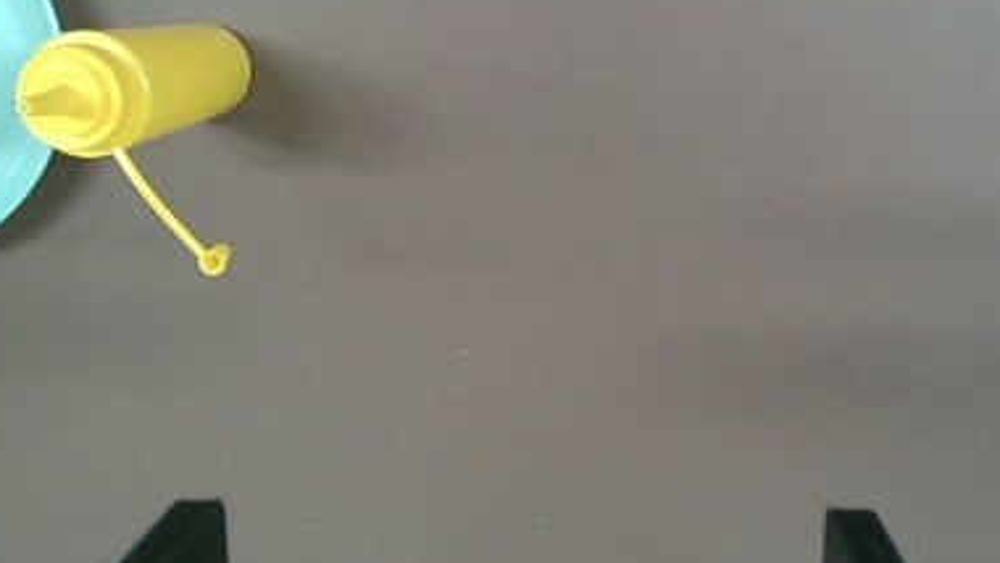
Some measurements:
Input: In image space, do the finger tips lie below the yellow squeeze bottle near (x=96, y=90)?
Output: yes
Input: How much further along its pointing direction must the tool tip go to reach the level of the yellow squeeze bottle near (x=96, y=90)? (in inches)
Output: about 8.3 in
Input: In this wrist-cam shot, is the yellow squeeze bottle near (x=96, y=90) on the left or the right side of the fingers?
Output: left
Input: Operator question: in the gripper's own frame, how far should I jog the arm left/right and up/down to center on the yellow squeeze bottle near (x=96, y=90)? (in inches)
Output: 6.7 in left, then 2.4 in up
